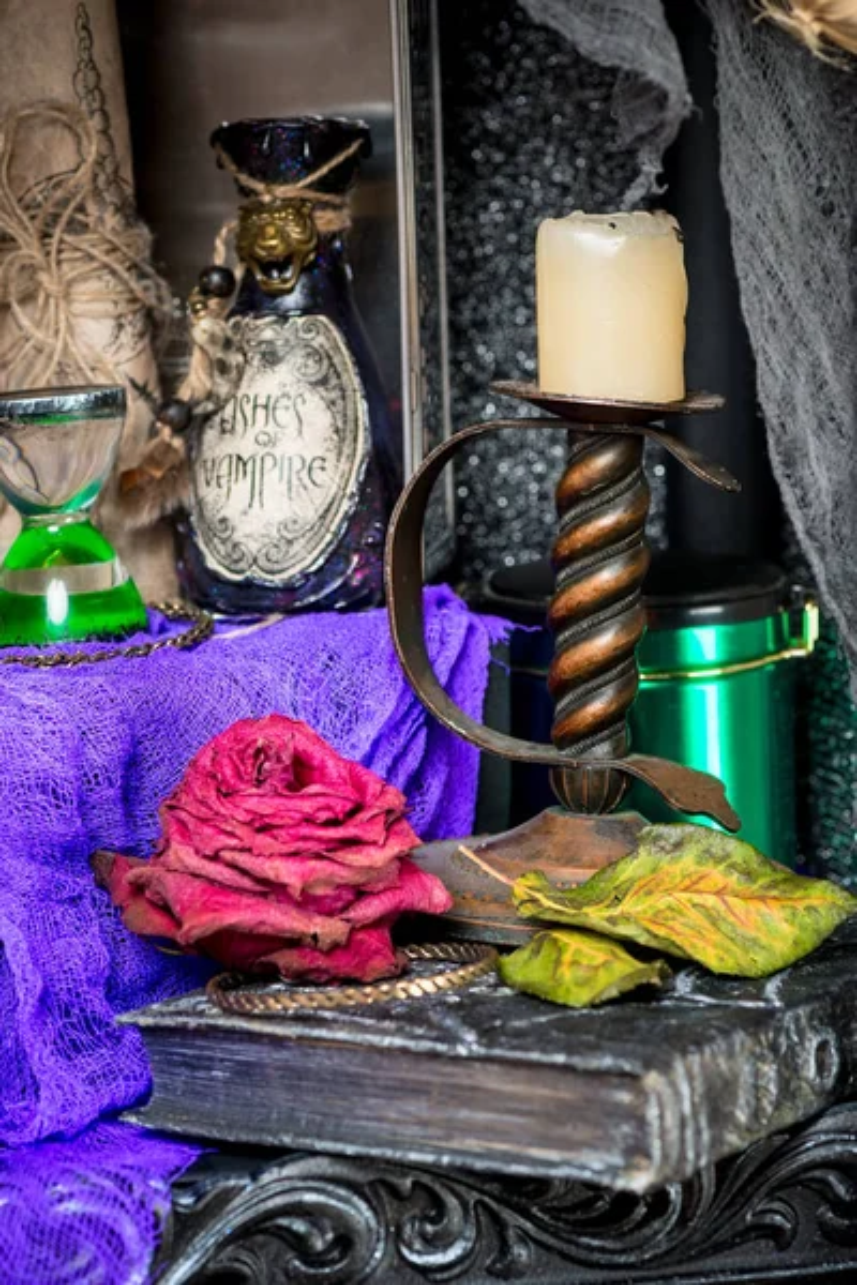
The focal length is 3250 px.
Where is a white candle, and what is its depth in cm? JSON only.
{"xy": [611, 307], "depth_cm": 94.1}
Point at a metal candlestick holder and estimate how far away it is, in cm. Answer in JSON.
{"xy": [579, 652], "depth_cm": 96.0}
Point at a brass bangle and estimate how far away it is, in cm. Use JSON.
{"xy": [356, 994], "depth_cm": 89.1}
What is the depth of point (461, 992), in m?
0.900
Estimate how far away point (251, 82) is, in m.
1.174
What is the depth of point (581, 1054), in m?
0.843
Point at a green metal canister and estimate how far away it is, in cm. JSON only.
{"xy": [725, 686], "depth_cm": 112.1}
